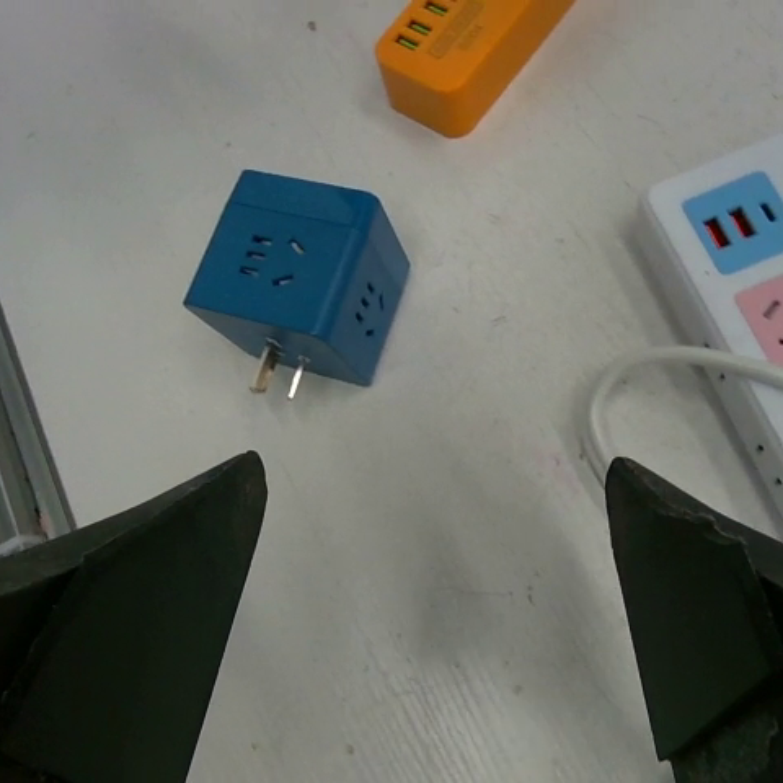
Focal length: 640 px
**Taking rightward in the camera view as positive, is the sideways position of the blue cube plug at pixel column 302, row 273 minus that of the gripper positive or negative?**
Negative.

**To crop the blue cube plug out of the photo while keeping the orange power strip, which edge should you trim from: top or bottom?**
Bottom.

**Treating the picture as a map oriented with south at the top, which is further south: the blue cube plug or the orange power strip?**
The orange power strip.

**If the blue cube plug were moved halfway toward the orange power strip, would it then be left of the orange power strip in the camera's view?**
Yes.

